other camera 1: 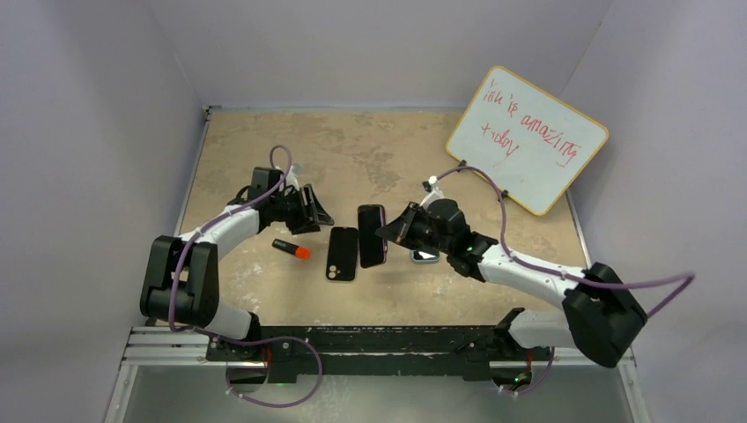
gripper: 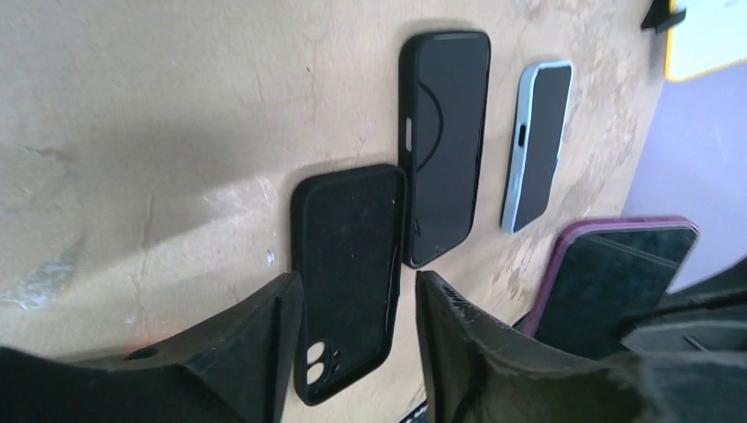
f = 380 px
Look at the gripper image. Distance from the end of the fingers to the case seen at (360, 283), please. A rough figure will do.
about 9 centimetres
